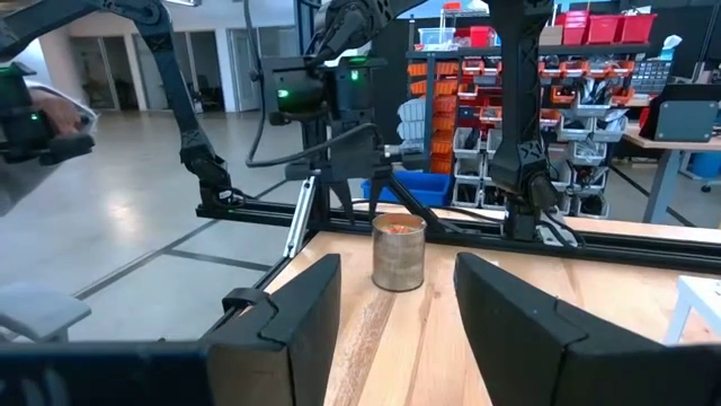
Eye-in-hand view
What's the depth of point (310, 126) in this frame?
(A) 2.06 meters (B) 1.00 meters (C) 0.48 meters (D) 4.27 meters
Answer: C
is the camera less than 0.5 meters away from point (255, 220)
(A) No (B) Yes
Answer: A
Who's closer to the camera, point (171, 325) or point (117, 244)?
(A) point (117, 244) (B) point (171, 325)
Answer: B
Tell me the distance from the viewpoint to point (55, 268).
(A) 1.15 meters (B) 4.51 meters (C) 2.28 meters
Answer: C
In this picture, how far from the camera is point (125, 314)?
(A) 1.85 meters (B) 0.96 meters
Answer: A
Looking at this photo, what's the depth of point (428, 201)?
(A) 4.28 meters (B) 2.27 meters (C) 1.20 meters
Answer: B
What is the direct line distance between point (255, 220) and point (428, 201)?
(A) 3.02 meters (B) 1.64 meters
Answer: B
